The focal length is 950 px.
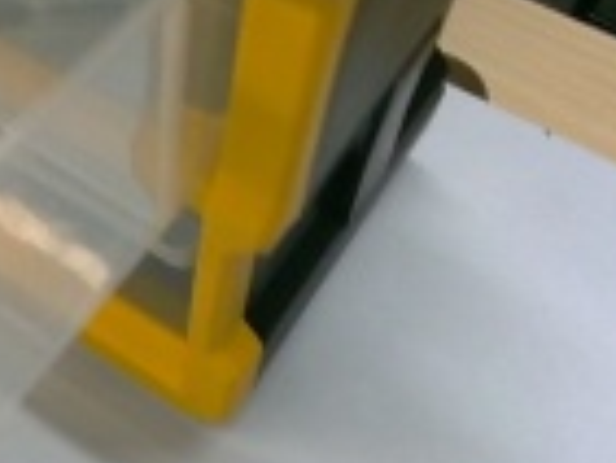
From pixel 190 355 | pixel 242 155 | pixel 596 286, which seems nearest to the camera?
pixel 242 155

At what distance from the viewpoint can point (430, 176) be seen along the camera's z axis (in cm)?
38.9

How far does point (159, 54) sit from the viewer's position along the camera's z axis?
0.153 m

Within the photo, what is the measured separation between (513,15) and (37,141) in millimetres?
386

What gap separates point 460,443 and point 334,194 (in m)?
0.095

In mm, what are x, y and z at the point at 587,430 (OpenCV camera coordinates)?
(89, 64, 341)

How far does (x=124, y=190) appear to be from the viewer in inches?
6.77

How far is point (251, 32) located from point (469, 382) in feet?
0.666

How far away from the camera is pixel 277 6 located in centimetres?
16.2

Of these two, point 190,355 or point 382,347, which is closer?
point 190,355

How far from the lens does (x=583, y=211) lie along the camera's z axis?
0.392 m

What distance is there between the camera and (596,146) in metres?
0.443

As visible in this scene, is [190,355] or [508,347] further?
[508,347]

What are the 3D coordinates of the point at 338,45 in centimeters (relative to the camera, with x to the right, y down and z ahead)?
(0.5, -3.4, 17.7)

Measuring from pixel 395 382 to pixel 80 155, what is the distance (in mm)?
208

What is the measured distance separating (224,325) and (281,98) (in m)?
0.098

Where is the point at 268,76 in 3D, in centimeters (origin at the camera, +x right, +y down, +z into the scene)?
(-0.8, -2.9, 17.6)

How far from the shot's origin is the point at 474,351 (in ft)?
1.148

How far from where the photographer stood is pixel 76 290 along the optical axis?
18.0cm

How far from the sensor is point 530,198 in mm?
392

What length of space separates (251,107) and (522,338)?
199 mm

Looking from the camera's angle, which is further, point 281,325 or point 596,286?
point 596,286

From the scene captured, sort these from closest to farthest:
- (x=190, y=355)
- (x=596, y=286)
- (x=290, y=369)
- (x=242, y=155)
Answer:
1. (x=242, y=155)
2. (x=190, y=355)
3. (x=290, y=369)
4. (x=596, y=286)
